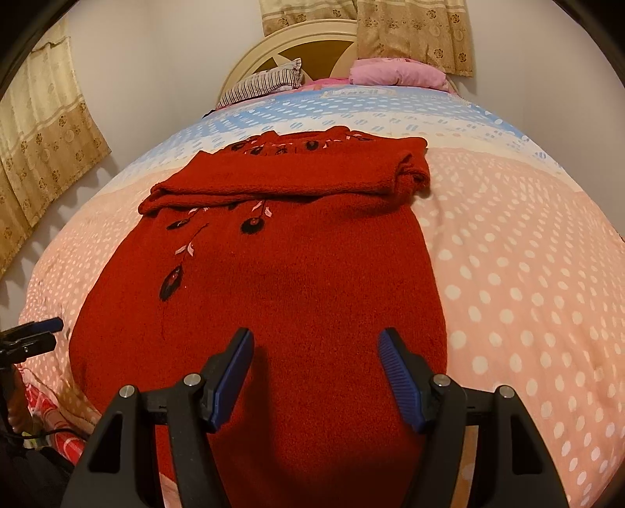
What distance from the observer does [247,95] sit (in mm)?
1272

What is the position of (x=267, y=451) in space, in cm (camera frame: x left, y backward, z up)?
(2.2, -8.8, -8.5)

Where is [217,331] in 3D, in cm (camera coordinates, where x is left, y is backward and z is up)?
(5.9, -13.6, -3.8)

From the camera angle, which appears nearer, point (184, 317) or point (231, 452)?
point (231, 452)

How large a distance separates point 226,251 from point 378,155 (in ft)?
0.655

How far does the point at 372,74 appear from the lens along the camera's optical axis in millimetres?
905

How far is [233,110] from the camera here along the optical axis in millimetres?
1025

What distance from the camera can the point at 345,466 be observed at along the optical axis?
79 millimetres

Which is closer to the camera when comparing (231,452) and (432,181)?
(231,452)

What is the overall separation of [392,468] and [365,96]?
921 millimetres

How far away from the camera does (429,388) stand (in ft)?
0.223

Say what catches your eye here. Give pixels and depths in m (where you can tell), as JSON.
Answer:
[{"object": "polka-dot bedspread", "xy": [527, 273]}, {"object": "striped pillow", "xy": [261, 84], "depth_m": 1.233}, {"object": "headboard", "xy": [312, 42]}, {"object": "red knit sweater", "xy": [296, 281], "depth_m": 0.147}]

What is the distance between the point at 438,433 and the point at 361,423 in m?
0.051

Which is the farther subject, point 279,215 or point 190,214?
point 190,214

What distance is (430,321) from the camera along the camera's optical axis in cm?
11.6

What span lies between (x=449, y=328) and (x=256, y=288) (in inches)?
4.65

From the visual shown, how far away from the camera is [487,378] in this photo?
0.093m

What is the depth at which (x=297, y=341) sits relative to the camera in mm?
123
